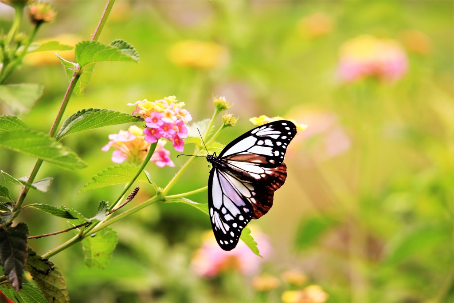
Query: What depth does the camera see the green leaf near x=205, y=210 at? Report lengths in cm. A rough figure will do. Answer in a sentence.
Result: The green leaf near x=205, y=210 lies at roughly 38 centimetres from the camera.
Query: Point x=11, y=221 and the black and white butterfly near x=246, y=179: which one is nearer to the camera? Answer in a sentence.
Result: Between the black and white butterfly near x=246, y=179 and point x=11, y=221, the nearer to the camera turns out to be point x=11, y=221.
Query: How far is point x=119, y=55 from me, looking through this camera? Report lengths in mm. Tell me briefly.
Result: Point x=119, y=55 has a depth from the camera of 337 millimetres.
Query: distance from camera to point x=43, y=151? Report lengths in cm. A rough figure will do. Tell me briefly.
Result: The camera sees point x=43, y=151 at a depth of 32 centimetres.
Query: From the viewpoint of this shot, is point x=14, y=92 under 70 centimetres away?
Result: Yes
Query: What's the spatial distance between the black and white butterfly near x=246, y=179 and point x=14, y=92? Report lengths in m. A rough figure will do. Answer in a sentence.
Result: Point x=14, y=92 lies at a distance from the black and white butterfly near x=246, y=179 of about 0.14 metres.
